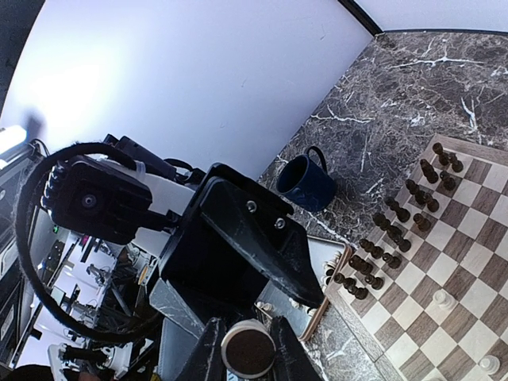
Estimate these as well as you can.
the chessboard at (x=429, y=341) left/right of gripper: right
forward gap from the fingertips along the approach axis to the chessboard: 6 cm
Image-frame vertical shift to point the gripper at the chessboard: down
